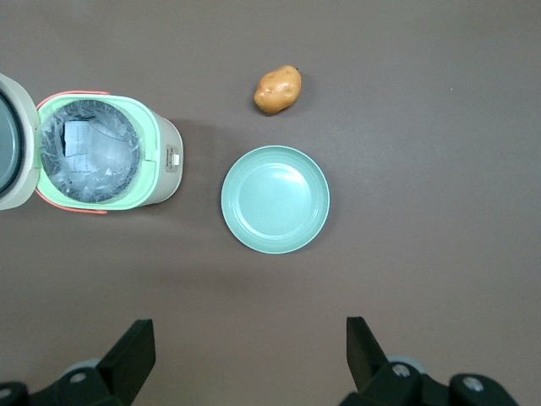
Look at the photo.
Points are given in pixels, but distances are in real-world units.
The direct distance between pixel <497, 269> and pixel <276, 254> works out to 42.2 cm.
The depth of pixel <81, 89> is 61.8 cm.
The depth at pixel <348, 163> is 61.1 cm.
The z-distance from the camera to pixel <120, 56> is 61.2 cm.
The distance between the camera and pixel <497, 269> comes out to 61.5 cm.
